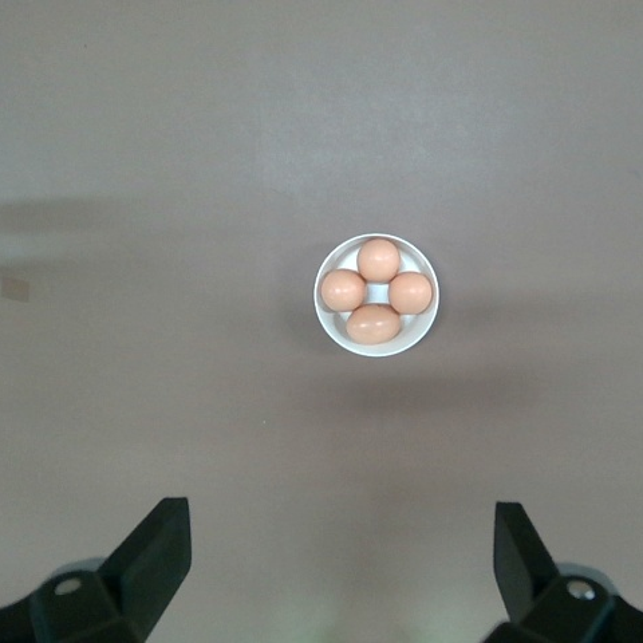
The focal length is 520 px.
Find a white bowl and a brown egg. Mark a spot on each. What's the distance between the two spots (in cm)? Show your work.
White bowl: pixel (343, 257), depth ≈ 52.1 cm
Brown egg: pixel (373, 324), depth ≈ 50.5 cm
Gap across the image ≈ 7.4 cm
Depth gap = 52.1 - 50.5 = 1.6 cm
Straight-line distance = √(gap across the image² + depth gap²) = √(7.4² + 1.6²) = 7.6 cm
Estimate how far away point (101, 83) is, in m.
0.508
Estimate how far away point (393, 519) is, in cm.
59.8
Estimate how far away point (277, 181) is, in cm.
52.2
